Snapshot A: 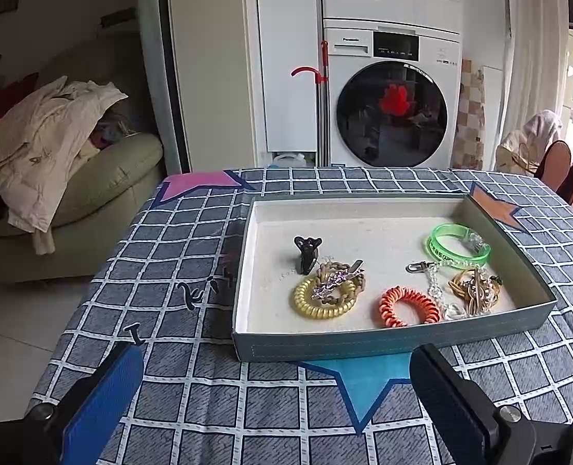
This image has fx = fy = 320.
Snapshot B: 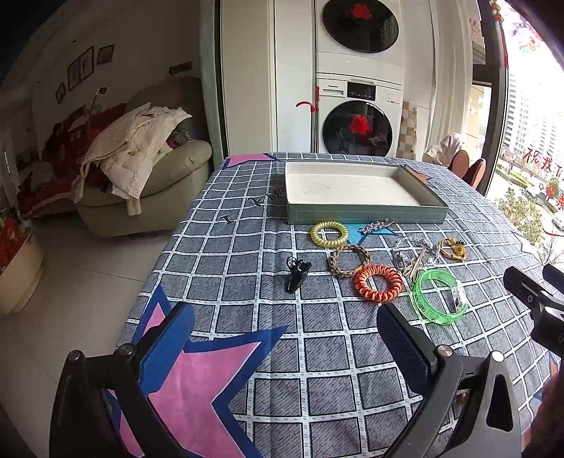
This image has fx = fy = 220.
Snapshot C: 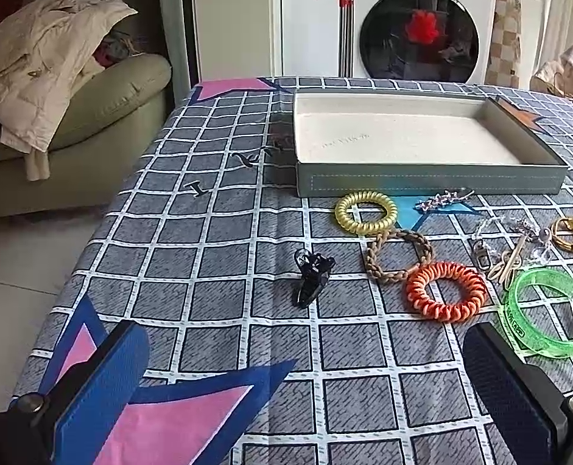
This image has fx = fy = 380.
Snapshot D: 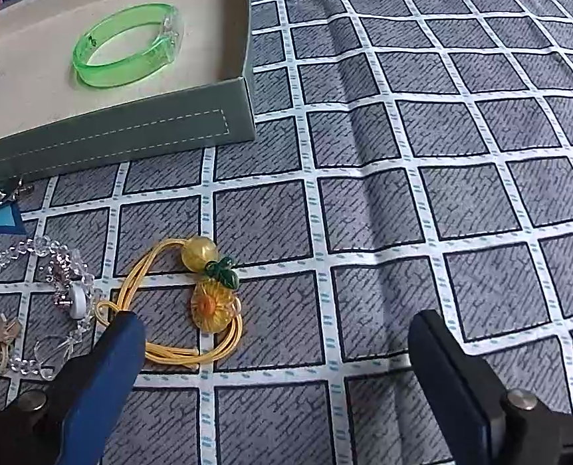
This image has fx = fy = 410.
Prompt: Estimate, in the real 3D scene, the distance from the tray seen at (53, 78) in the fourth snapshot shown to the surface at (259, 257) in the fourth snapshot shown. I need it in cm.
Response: 19.9

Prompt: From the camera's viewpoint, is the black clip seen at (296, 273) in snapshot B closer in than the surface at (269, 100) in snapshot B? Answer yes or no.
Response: yes

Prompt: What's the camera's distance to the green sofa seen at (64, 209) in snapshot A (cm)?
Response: 82.9

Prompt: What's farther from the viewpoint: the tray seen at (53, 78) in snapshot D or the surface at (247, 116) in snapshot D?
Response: tray seen at (53, 78) in snapshot D

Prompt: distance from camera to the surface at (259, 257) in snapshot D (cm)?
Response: 15.3

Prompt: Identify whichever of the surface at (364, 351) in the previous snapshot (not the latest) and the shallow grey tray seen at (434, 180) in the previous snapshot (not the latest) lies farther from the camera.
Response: shallow grey tray seen at (434, 180) in the previous snapshot (not the latest)

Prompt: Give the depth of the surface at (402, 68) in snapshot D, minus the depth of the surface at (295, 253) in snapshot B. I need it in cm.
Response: -8.1

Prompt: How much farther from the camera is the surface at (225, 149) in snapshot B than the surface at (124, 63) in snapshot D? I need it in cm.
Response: 97.3

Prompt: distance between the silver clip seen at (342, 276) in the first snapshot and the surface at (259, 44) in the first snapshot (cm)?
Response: 121.8

